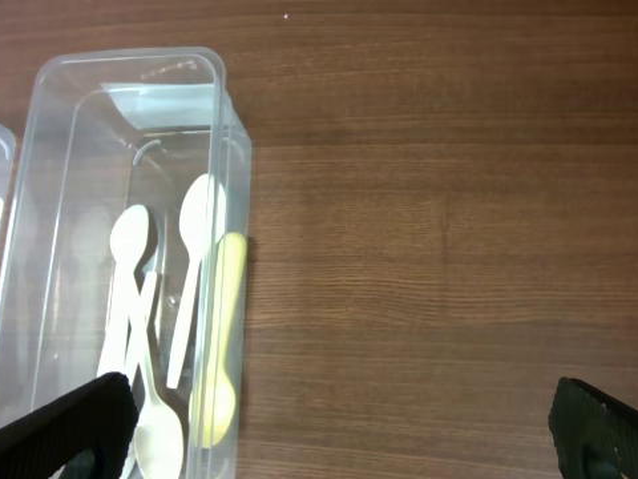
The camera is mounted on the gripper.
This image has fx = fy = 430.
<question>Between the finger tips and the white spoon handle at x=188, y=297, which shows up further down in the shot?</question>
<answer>In the shot, the finger tips appear further down.</answer>
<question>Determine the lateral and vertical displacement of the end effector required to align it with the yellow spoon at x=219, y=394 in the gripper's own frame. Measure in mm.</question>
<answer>To center the yellow spoon at x=219, y=394 on the tool axis, the gripper moves 90 mm to the left and 164 mm down.</answer>
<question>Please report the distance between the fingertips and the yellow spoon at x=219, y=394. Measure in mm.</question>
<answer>approx 251 mm</answer>
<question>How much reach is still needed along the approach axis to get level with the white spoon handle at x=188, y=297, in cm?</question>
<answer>About 22.2 cm.</answer>
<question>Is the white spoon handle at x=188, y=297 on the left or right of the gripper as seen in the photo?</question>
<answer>The white spoon handle at x=188, y=297? left.</answer>
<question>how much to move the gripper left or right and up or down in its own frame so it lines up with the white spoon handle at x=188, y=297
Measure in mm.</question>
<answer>It's 125 mm to the left and 115 mm down.</answer>
